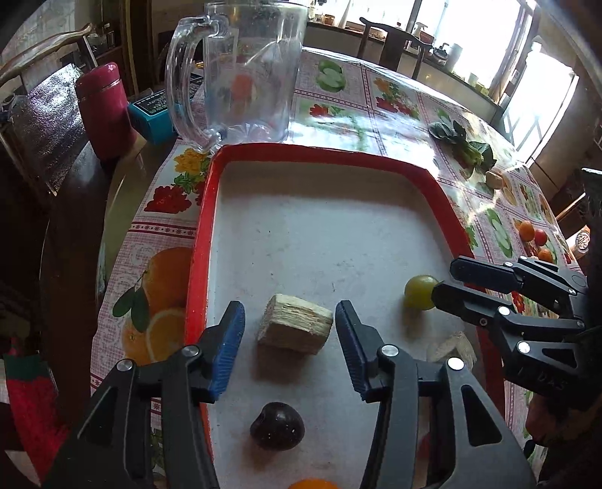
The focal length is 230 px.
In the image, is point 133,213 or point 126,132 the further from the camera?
point 126,132

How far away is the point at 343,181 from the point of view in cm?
19.8

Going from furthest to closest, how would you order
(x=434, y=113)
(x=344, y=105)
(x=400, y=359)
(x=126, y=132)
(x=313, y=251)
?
(x=434, y=113) > (x=344, y=105) > (x=126, y=132) > (x=313, y=251) > (x=400, y=359)

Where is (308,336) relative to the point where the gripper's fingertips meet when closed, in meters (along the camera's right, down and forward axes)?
(0.010, 0.011, -0.020)

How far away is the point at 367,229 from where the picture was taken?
180 mm

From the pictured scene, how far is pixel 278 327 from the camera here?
11.0 centimetres

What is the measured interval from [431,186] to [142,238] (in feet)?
0.866

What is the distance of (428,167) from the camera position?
25.6cm

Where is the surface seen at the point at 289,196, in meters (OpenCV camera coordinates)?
(0.000, -0.040, 0.183)

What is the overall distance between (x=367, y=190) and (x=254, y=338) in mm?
158

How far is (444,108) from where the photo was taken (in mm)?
344

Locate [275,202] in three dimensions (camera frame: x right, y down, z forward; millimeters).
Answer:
(-10, -34, 178)

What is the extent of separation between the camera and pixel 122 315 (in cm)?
12.0

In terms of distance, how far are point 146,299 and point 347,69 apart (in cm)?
43.0

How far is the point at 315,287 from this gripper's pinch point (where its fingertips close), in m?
0.027

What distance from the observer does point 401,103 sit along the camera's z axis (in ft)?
1.026

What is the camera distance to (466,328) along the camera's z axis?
5.64 inches

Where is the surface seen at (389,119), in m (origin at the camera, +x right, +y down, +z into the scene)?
(0.155, -0.196, 0.294)

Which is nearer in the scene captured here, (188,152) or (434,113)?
(188,152)

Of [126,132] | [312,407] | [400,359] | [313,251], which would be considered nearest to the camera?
[400,359]

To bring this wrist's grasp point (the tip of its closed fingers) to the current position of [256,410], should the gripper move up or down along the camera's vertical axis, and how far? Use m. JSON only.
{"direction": "down", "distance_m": 0.057}

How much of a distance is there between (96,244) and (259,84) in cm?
21.0

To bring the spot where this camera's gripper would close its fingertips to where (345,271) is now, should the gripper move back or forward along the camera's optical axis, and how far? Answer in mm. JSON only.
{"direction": "forward", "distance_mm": 28}

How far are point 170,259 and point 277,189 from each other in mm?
100

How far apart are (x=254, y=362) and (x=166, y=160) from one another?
0.661 ft

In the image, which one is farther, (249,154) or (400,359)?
(249,154)

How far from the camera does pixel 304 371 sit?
12.1 cm
